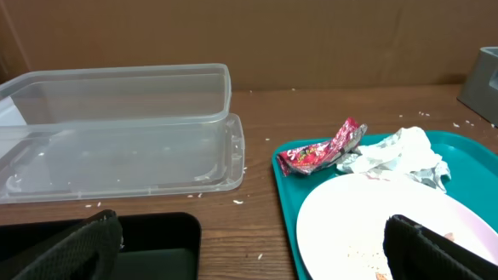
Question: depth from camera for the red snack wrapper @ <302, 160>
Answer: Around 36.5 cm.

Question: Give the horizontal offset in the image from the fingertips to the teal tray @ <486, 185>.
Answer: Right 29.4 cm.

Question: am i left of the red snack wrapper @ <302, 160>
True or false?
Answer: True.

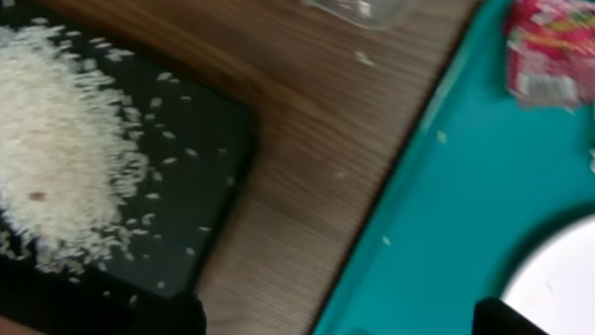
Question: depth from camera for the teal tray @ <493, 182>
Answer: Around 29.5 cm.

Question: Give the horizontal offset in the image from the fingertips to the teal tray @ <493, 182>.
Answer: Right 10.2 cm.

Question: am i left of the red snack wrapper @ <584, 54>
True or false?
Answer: True.

